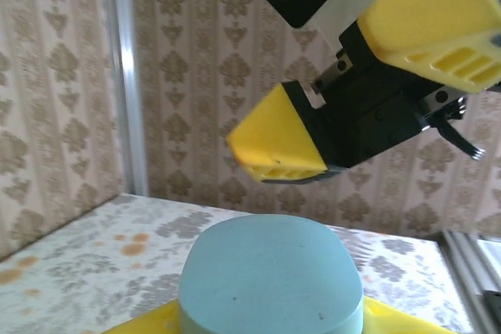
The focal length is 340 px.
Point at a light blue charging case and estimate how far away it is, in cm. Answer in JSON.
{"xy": [272, 292], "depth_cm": 6.3}
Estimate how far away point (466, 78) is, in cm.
11.5
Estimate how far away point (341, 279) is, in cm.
6.8
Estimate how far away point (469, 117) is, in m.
0.623
